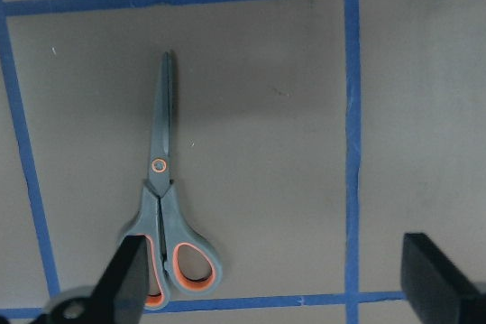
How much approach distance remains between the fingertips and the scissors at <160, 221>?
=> Something like 15.3 cm.
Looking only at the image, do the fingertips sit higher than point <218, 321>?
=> Yes.
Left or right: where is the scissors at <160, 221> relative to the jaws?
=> Left for the scissors at <160, 221>.
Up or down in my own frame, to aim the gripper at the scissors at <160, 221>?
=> It's down in the gripper's frame.
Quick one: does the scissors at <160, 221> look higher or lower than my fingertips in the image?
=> In the image, the scissors at <160, 221> appears higher than the fingertips.
